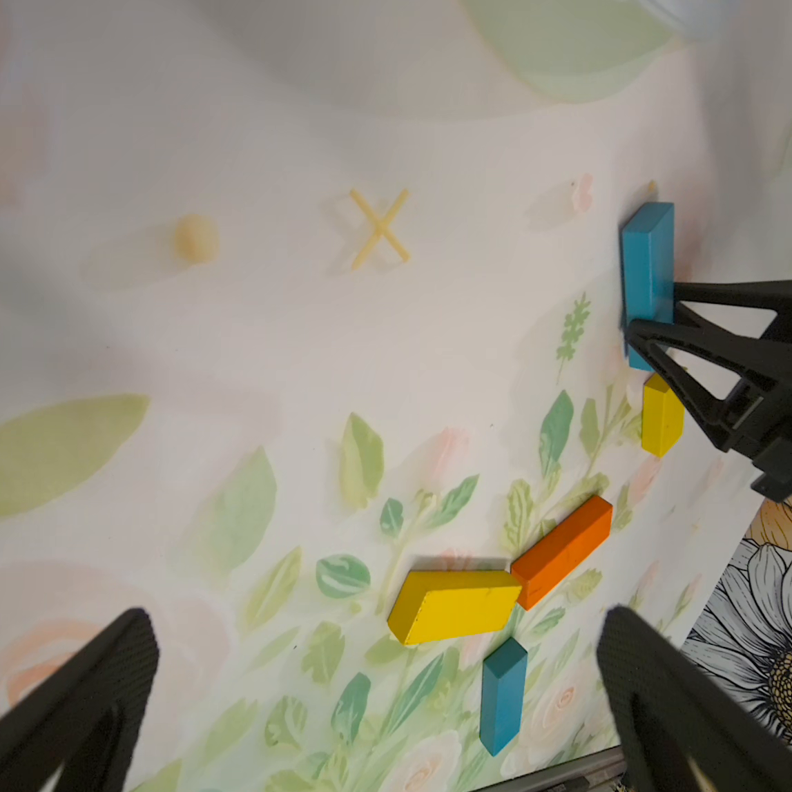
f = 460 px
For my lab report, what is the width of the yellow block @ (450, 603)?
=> 3.6 cm
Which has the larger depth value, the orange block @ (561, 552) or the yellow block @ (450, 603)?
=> the orange block
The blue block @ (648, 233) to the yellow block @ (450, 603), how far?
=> 20.4 cm
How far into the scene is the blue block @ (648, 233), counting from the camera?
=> 23.5 cm
